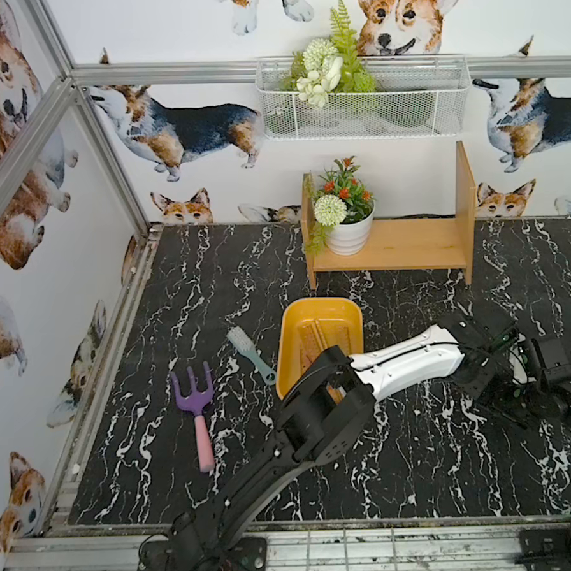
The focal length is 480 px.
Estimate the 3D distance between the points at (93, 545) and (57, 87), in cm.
82.4
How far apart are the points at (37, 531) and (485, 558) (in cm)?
76.6
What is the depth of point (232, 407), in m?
0.93
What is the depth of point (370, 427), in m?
0.90
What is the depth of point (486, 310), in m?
1.07
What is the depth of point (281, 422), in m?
0.62
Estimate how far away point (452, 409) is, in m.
0.92
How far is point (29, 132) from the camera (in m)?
0.81
